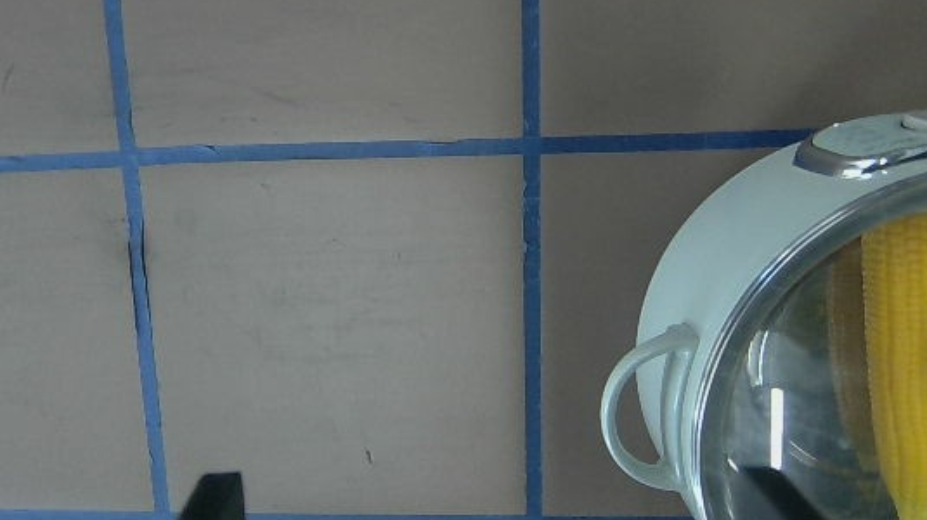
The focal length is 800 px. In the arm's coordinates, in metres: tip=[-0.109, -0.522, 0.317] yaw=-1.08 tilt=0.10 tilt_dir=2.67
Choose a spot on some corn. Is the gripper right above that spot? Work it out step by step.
Corn: at (914, 257)
Going straight down, the gripper lands at: (486, 210)
Gap right in the picture ≈ 0.197 m
Gap up in the picture ≈ -0.004 m
Picture right, in the arm's axes = (cos(yaw), sin(yaw)) = (cos(-1.08), sin(-1.08)) = (0.471, -0.882)
Picture up, in the arm's axes = (-sin(yaw), cos(yaw)) = (0.882, 0.471)
Move = gap right · picture right + gap up · picture up = 0.197 · (0.471, -0.882) + (-0.004) · (0.882, 0.471) = (0.089, -0.176) m
Target = tip + move = (-0.109, -0.522) + (0.089, -0.176) = (-0.020, -0.698) m
Length of the move = √(0.089² + (-0.176)²) = 0.197 m
Lined up (within 0.02 m)? 0.197 ≥ 0.02, so no
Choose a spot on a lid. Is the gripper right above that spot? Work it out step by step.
Lid: at (837, 387)
Going straight down, the gripper lands at: (486, 210)
Gap right in the picture ≈ 0.191 m
Gap up in the picture ≈ -0.090 m
Picture right, in the arm's axes = (cos(yaw), sin(yaw)) = (cos(-1.08), sin(-1.08)) = (0.471, -0.882)
Picture up, in the arm's axes = (-sin(yaw), cos(yaw)) = (0.882, 0.471)
Move = gap right · picture right + gap up · picture up = 0.191 · (0.471, -0.882) + (-0.090) · (0.882, 0.471) = (0.011, -0.211) m
Target = tip + move = (-0.109, -0.522) + (0.011, -0.211) = (-0.098, -0.733) m
Length of the move = √(0.011² + (-0.211)²) = 0.211 m
Lined up (within 0.02 m)? 0.211 ≥ 0.02, so no
